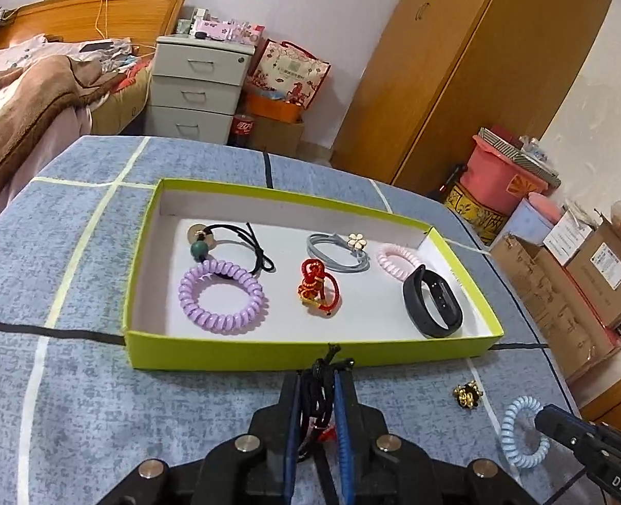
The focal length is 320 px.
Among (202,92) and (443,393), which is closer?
(443,393)

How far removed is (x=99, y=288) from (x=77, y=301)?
0.058 feet

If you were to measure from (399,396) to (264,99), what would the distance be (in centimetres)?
152.0

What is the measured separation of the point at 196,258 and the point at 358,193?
244 millimetres

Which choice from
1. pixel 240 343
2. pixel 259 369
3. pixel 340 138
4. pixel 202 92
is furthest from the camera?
pixel 340 138

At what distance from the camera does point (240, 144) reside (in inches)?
57.72

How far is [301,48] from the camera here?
1426 millimetres

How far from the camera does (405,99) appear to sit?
111.7cm

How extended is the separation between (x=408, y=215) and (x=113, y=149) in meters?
0.376

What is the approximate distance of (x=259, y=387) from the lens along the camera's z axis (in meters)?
0.160

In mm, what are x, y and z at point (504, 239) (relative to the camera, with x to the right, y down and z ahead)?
(510, -52, 726)

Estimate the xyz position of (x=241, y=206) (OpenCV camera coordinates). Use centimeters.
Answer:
(-5.8, -4.0, 26.3)

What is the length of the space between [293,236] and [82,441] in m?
0.223

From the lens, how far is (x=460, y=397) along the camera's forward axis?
19.5 cm

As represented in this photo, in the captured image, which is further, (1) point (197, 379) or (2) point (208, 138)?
(2) point (208, 138)

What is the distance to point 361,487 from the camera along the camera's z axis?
0.055 m

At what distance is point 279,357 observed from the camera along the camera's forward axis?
0.156 meters

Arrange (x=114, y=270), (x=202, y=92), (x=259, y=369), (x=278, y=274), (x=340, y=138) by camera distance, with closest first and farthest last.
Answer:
(x=259, y=369)
(x=114, y=270)
(x=278, y=274)
(x=202, y=92)
(x=340, y=138)

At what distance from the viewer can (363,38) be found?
144.0cm

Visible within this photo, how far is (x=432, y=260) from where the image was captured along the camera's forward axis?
1.065 ft

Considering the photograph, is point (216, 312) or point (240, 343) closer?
point (240, 343)

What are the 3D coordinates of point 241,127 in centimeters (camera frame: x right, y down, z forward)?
(-32.4, -60.4, 140.0)

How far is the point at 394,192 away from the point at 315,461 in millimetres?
386
